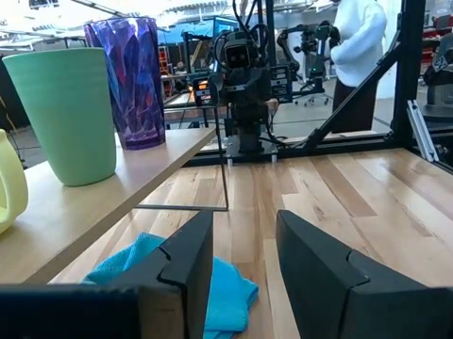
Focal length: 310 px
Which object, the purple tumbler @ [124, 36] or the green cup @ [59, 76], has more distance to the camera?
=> Measured from the camera, the farther of the purple tumbler @ [124, 36] and the green cup @ [59, 76] is the purple tumbler.
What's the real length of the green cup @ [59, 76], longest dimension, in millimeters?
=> The overall length of the green cup @ [59, 76] works out to 123 mm.
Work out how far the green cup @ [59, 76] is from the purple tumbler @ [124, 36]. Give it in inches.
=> The distance of the green cup @ [59, 76] from the purple tumbler @ [124, 36] is about 5.6 in.
